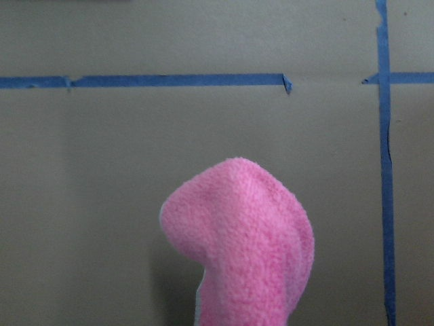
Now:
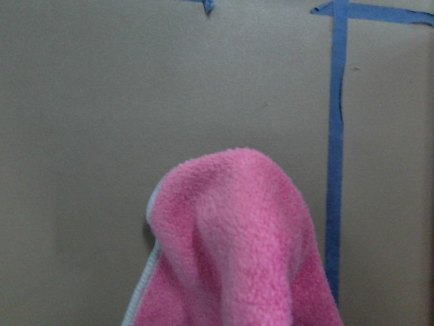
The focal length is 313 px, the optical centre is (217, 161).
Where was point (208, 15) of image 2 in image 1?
[288, 94]
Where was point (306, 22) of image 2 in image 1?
[358, 90]
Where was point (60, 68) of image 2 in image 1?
[189, 141]
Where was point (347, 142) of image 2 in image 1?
[396, 176]
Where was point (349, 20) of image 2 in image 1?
[391, 85]
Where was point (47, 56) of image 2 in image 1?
[180, 134]
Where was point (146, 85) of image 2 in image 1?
[247, 148]
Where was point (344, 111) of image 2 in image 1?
[391, 153]
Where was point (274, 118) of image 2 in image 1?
[340, 163]
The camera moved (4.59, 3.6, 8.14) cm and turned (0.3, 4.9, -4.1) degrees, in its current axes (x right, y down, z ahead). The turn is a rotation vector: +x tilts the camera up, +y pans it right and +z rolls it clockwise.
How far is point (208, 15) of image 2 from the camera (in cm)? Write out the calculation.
Match in image 1: (288, 94)
Lens distortion: small
With the camera's turn undone = (288, 94) rotated by (-0.3, -4.9, 4.1) degrees = (265, 101)
Parallax in y = 101 - 15 = 86 px
Pixels from centre = 101 - 161 = -60 px
Depth = (focal length * move down - pixels from centre * move ahead) / parallax = (313 * 3.6 - (-60) * 8.14) / 86 = (1126.8 - (-488.4)) / 86 = 1615.2 / 86 = 18.8 cm
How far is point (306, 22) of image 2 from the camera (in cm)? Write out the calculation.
Match in image 1: (358, 90)
Lens distortion: small
With the camera's turn undone = (358, 90) rotated by (-0.3, -4.9, 4.1) degrees = (331, 103)
Parallax in y = 103 - 22 = 81 px
Pixels from centre = 103 - 161 = -58 px
Depth = (focal length * move down - pixels from centre * move ahead) / parallax = (313 * 3.6 - (-58) * 8.14) / 81 = (1126.8 - (-472.12)) / 81 = 1598.92 / 81 = 19.7 cm
